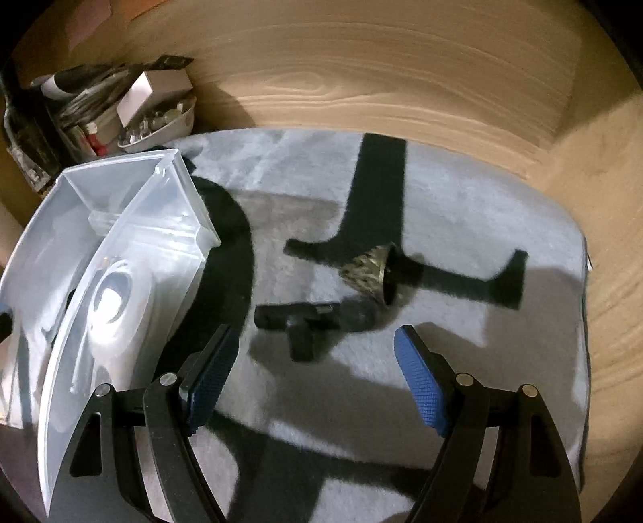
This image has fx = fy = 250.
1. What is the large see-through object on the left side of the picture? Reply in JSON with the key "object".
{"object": "clear plastic container"}
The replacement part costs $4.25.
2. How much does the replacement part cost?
The replacement part costs $4.25.
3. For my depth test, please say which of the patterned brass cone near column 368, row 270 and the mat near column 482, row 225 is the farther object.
The mat
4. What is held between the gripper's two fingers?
Nothing
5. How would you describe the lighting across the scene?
Bright, with strong shadows
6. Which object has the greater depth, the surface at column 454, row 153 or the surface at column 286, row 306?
The surface at column 454, row 153
